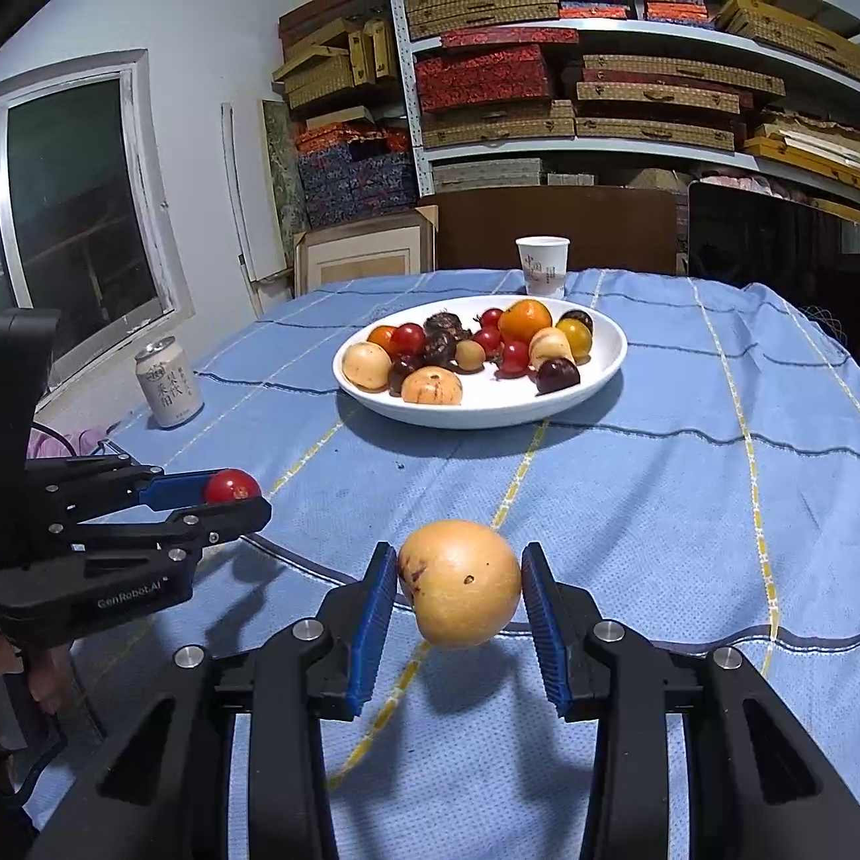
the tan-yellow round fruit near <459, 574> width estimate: 1.4 inches
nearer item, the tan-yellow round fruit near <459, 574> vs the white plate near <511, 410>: the tan-yellow round fruit
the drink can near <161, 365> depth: 13.3 inches
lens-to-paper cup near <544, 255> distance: 19.1 inches
